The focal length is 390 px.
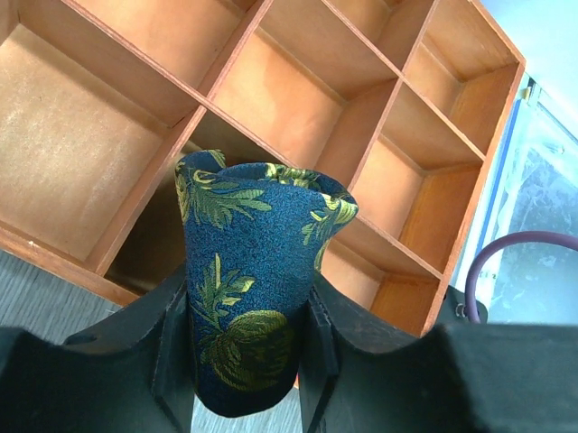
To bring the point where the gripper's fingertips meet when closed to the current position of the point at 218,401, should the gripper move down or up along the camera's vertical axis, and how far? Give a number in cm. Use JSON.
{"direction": "down", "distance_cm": 3.1}

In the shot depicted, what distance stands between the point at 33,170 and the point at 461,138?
23.5 cm

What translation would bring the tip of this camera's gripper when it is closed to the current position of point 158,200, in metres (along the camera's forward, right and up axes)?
(0.043, -0.049, 0.027)

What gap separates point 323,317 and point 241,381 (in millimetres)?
32

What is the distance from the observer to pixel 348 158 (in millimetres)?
215

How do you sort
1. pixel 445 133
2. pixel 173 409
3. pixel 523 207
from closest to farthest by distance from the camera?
pixel 173 409, pixel 445 133, pixel 523 207

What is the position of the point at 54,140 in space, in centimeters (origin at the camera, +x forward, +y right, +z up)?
(16.8, -10.7, 3.5)

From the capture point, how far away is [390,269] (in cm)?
25.6

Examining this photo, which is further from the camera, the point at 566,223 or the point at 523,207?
the point at 566,223

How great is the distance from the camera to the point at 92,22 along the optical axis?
0.140 meters

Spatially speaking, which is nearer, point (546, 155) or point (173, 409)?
point (173, 409)

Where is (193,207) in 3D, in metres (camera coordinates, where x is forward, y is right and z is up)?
(0.097, -0.024, 0.002)

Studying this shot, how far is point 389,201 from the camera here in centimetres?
27.3

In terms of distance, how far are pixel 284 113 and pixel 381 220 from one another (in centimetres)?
9.8

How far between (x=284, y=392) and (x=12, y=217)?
0.453 ft

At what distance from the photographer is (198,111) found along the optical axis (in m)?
0.160

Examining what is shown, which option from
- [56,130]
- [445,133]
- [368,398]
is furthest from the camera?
[445,133]

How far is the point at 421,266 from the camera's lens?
0.228m

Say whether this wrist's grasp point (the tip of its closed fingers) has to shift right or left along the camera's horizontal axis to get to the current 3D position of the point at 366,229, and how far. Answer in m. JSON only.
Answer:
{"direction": "right", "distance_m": 0.057}

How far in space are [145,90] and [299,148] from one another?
0.321 feet

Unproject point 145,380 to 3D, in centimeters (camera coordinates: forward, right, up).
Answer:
(6.5, -2.5, -2.9)

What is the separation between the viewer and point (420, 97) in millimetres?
228

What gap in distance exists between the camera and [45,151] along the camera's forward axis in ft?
0.546

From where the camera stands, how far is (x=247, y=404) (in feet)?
0.342

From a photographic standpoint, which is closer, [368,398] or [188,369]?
[368,398]

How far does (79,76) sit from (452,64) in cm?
25.9

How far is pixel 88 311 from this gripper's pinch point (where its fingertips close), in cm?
8.8
